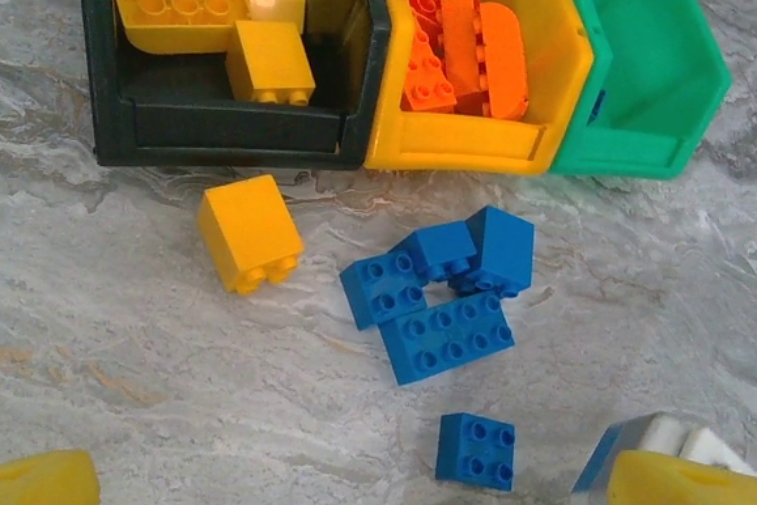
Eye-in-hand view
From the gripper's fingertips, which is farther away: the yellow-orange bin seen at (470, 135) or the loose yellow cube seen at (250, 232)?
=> yellow-orange bin
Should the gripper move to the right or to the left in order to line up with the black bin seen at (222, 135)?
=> left
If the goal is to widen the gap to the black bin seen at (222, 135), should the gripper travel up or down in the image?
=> down
